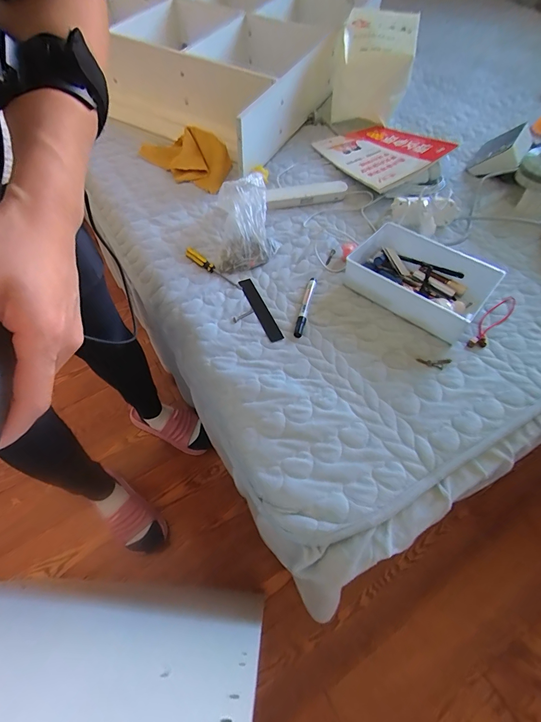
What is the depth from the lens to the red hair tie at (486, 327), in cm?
58.2
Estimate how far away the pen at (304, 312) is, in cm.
58.8
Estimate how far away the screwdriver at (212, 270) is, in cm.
64.0
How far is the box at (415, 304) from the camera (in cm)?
60.0
